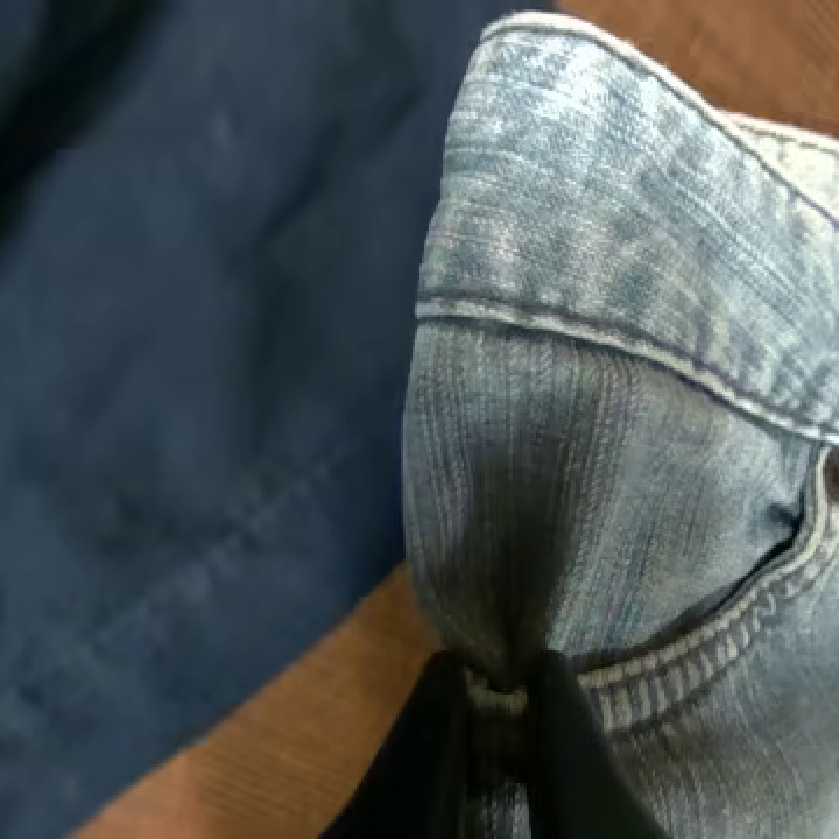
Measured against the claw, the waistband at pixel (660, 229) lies right.
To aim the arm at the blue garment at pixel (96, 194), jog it 6 cm left and 5 cm up.
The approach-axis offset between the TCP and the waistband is 7 cm.
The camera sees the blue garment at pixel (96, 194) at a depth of 10 cm.
